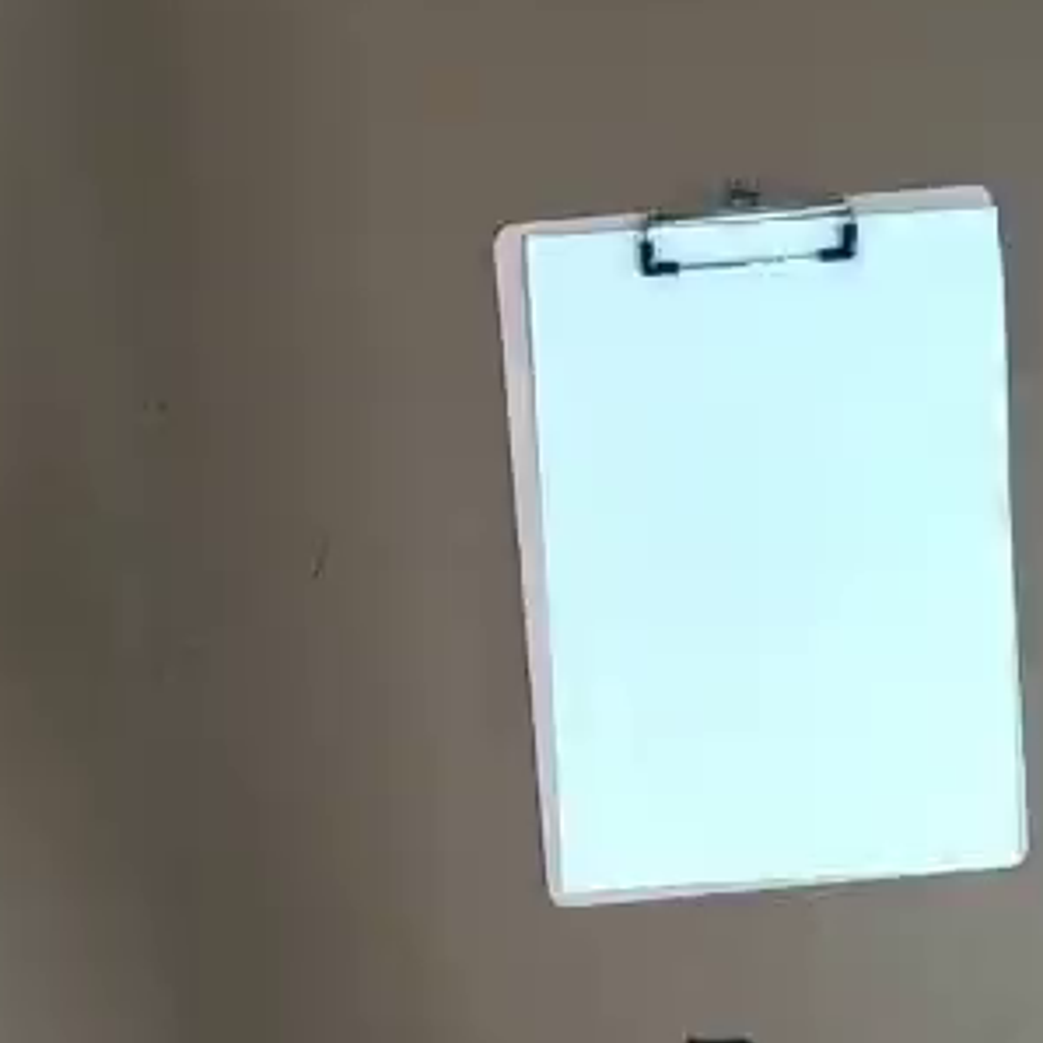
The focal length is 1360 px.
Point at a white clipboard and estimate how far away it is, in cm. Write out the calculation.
Pixel: (771, 547)
Opposite edges: (744, 207), (800, 887)
Size in pixels = sqrt((800 - 744)^2 + (887 - 207)^2) = 682 px
True size ≈ 31.1 cm
Depth = focal length * true size / size in pixels = 1360 * 31.1 / 682 = 62.0 cm
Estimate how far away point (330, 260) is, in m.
0.606
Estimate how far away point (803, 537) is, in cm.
61.5
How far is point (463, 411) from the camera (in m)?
0.611
